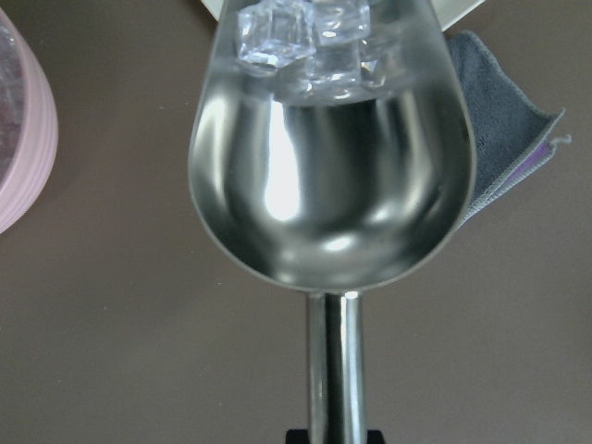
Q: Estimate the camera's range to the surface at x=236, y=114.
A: About 145mm.
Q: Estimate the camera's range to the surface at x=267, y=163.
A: About 140mm.
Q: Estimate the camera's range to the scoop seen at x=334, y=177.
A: About 139mm.
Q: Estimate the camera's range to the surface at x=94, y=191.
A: About 350mm.
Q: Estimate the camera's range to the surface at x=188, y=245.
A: About 344mm.
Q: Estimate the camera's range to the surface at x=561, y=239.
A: About 341mm.
